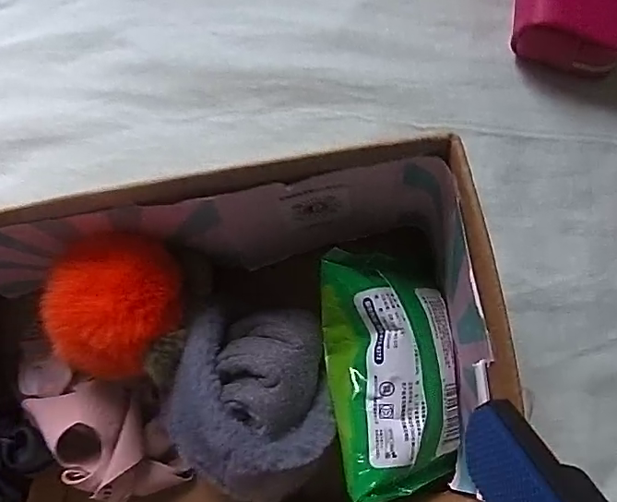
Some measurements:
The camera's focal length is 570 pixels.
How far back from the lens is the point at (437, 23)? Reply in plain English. The z-distance from the camera to the point at (437, 23) is 13 in.
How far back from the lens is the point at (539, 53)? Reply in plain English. The z-distance from the camera to the point at (539, 53) is 12 in.
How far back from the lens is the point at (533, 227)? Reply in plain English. The z-distance from the camera to the point at (533, 227) is 11 in.
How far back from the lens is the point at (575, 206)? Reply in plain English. The z-distance from the camera to the point at (575, 206) is 11 in.
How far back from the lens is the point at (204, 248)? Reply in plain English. The z-distance from the camera to the point at (204, 248) is 10 in.
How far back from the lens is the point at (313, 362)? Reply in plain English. The z-distance from the camera to the point at (313, 362) is 9 in.
